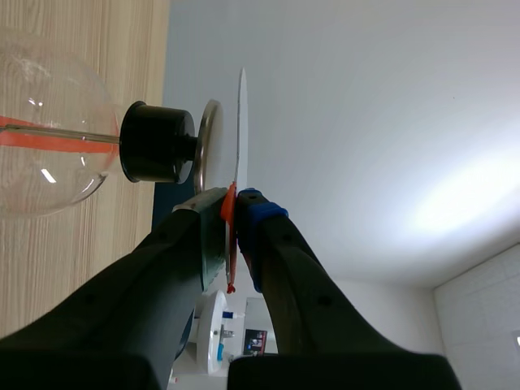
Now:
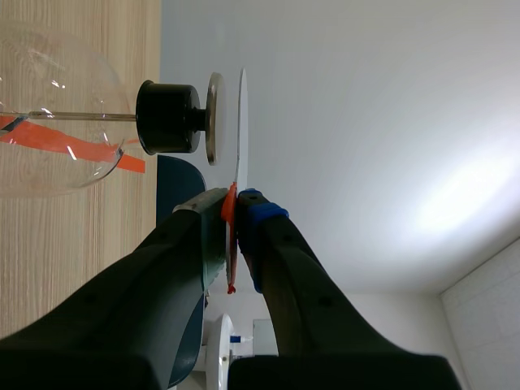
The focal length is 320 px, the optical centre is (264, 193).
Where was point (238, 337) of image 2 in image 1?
[230, 313]
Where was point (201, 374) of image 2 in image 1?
[192, 346]
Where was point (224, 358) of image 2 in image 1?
[215, 332]
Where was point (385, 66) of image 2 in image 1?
[404, 57]
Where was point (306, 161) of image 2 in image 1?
[313, 148]
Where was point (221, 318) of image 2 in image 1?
[215, 293]
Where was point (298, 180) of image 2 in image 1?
[303, 167]
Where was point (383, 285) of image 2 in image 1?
[378, 276]
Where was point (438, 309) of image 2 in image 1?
[430, 304]
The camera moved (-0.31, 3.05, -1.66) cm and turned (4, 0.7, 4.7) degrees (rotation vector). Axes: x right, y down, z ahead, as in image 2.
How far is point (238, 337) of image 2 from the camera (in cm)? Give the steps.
Match in image 1: (230, 313)
Lens distortion: small
With the camera's turn undone = (230, 313) rotated by (-4, -0.7, -4.7) degrees = (236, 342)
Shift in y = 342 - 337 = 5 px, too small to triangulate
Depth by eye ≈ 243.5 cm
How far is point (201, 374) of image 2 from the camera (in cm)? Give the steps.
Match in image 1: (192, 346)
Lens distortion: small
With the camera's turn undone = (192, 346) rotated by (-4, -0.7, -4.7) degrees = (199, 381)
Shift in y = 381 - 374 = 7 px, too small to triangulate
Depth by eye ≈ 221.8 cm
